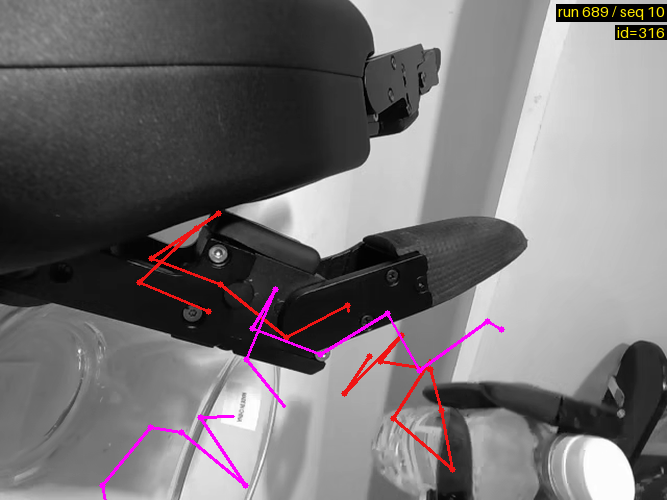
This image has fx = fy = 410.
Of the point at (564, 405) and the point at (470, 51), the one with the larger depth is the point at (470, 51).
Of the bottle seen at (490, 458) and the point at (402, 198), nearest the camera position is the bottle seen at (490, 458).
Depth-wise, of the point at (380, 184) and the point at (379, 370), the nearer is the point at (380, 184).
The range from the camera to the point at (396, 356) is 64.8 cm.
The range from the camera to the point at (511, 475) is 20.7 cm.
